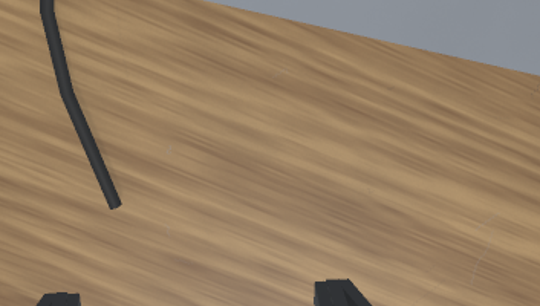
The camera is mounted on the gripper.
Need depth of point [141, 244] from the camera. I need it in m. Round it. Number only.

0.34

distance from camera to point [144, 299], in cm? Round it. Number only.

35

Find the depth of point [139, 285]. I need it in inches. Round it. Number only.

14

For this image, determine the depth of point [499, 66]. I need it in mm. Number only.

333

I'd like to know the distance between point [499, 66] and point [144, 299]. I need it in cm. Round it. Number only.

16

